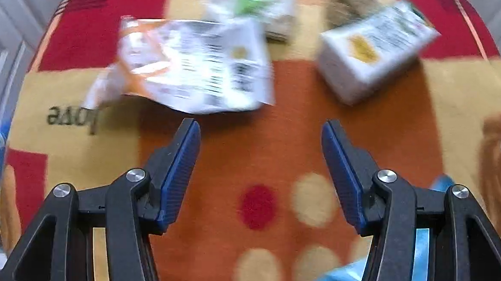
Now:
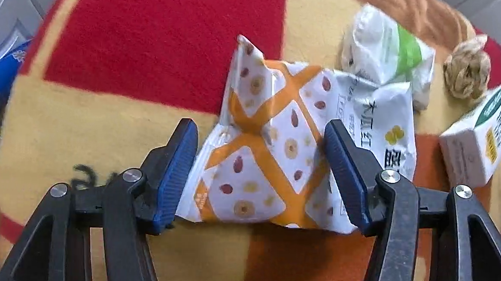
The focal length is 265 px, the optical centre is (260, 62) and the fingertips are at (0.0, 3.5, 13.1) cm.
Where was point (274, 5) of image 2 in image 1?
[159, 0]
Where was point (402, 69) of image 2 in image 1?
[245, 10]
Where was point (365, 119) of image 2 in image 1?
[212, 46]
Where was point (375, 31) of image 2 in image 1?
out of view
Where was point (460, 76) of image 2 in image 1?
[331, 5]
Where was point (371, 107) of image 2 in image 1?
[216, 37]
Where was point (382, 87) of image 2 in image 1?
[225, 23]
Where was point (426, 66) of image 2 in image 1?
[278, 4]
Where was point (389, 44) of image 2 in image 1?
out of view
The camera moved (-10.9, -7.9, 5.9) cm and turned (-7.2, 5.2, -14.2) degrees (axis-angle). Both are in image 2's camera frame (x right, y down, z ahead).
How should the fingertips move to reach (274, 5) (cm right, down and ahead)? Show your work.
Same point in image 1: (159, 0)
Lens distortion: too large to triangulate
Estimated depth ≈ 17.0 cm
Right of the camera = (x - centre x) * depth / focal length = (274 - 260) * 17.0 / 265 = 0.9 cm
Down from the camera = (y - centre y) * depth / focal length = (5 - 62) * 17.0 / 265 = -3.7 cm
From the fingertips = (right, down, depth) - fingertips = (0.9, -3.7, 17.0) - (0.0, 3.5, 13.1) = (0.9, -7.2, 3.9) cm
Would closing now pinch that exact spot? no
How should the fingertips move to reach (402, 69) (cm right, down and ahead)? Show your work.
Same point in image 1: (245, 10)
Lens distortion: too large to triangulate
Estimated depth ≈ 15.3 cm
Right of the camera ≈ 9.2 cm
Down from the camera ≈ 0.5 cm
From the fingertips = (right, down, depth) - fingertips = (9.2, 0.5, 15.3) - (0.0, 3.5, 13.1) = (9.2, -3.0, 2.2) cm
Would closing now pinch that exact spot? no
